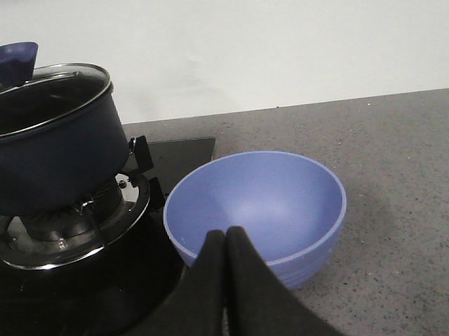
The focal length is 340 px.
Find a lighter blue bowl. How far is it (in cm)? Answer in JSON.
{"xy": [287, 199], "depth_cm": 34.9}
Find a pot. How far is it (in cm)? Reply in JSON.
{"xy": [64, 143], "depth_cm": 31.0}
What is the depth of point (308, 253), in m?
0.228
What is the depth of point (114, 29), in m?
0.569
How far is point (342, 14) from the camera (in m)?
0.552
